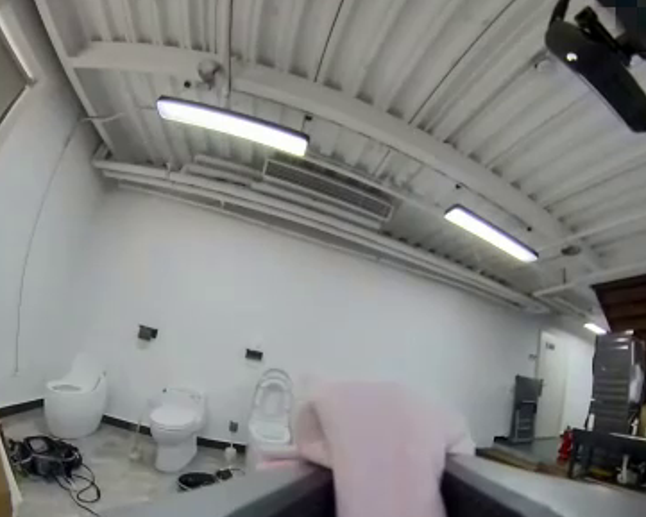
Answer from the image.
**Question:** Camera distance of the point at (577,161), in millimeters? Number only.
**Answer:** 1471

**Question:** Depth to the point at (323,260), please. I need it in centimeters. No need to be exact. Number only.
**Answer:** 314

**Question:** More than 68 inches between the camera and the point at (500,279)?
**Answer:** yes

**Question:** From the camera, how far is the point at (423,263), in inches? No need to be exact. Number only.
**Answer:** 117

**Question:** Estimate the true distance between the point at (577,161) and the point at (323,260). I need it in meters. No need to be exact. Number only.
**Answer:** 2.61

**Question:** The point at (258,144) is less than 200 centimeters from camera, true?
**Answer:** no

